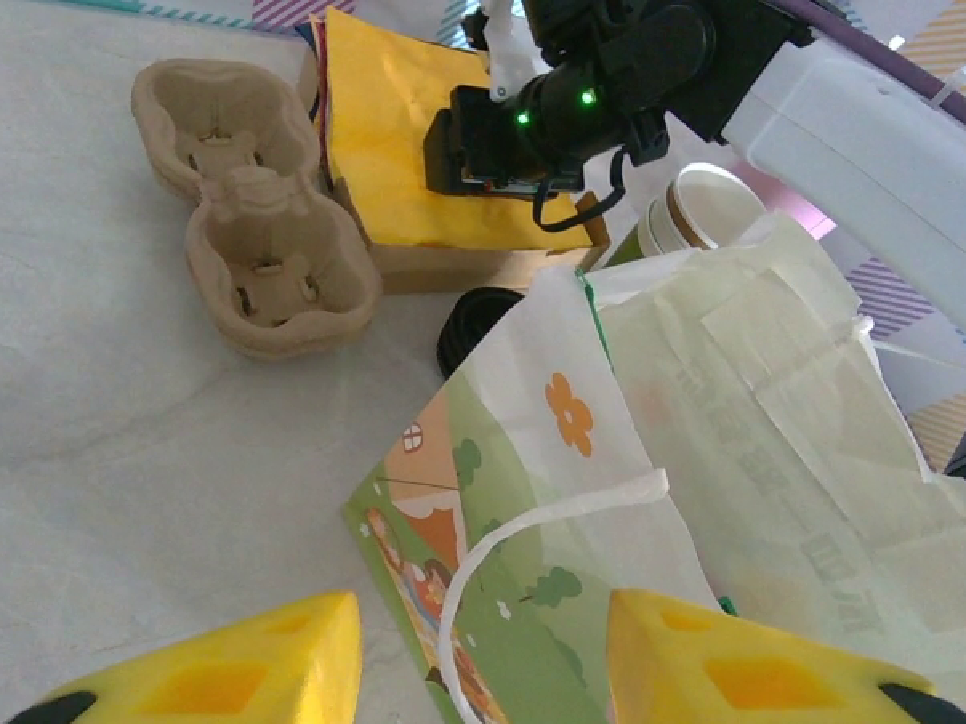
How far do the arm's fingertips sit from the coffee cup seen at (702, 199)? About 41.6 centimeters.
